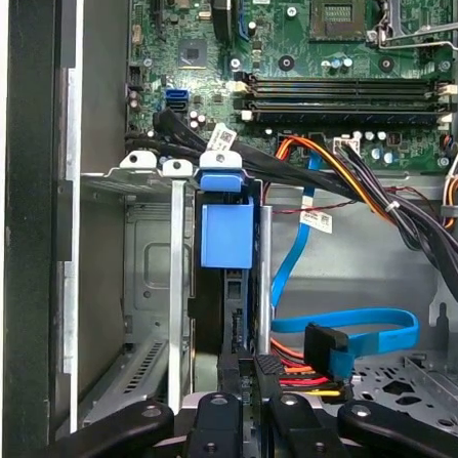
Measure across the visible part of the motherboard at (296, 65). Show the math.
Actual span ≈ 24.6 cm
Edge pixels: (130, 61), (453, 70)
Span in pixels = √((453 - 130)² + (70 - 61)²) = 323 px
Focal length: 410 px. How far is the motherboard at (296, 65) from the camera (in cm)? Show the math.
Depth = focal length × actual span / span in pixels = 410 × 24.6 / 323 = 31.2 cm
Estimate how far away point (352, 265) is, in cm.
32.4
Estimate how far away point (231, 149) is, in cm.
24.2
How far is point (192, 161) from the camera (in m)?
0.26
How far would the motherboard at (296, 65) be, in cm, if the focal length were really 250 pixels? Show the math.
Depth = focal length × actual span / span in pixels = 250 × 24.6 / 323 = 19.0 cm
